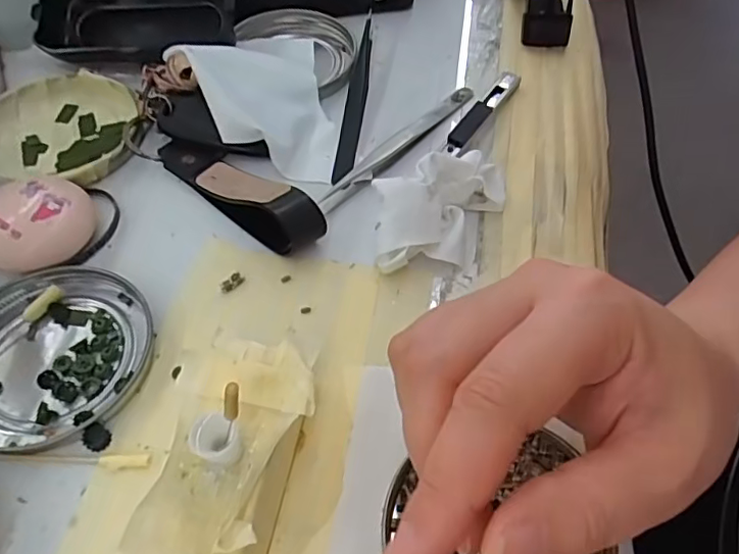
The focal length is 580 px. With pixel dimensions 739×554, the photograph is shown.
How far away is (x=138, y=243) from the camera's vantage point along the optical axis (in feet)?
0.95

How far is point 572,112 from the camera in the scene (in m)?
0.32

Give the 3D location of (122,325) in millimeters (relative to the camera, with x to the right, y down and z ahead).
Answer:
(-104, 21, 263)

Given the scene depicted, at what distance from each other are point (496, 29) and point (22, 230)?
29.1 centimetres

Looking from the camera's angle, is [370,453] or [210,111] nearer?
[370,453]

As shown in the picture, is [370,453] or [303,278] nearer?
[370,453]

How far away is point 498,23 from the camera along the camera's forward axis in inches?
14.71

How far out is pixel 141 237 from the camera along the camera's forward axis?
0.29 meters

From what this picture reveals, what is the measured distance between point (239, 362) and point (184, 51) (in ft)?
0.61

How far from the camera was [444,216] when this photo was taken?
28.2cm

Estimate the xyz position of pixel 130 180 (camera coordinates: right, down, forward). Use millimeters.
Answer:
(-119, -49, 309)

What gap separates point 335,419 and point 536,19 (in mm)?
264

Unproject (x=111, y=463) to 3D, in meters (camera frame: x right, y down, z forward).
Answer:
(-0.094, 0.069, 0.230)

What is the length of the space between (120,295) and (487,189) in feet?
0.57

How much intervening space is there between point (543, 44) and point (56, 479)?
333 millimetres

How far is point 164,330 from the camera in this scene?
26.2 cm

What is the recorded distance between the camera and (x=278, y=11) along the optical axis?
0.37 m

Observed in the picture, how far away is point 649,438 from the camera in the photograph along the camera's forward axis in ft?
0.47

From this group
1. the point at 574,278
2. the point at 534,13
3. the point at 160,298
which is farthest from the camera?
the point at 534,13

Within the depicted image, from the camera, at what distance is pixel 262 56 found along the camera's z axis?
33.6 cm

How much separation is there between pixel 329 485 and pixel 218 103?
0.20m

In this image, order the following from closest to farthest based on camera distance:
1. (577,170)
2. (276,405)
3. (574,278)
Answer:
1. (574,278)
2. (276,405)
3. (577,170)

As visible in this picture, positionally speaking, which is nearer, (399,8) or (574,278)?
(574,278)
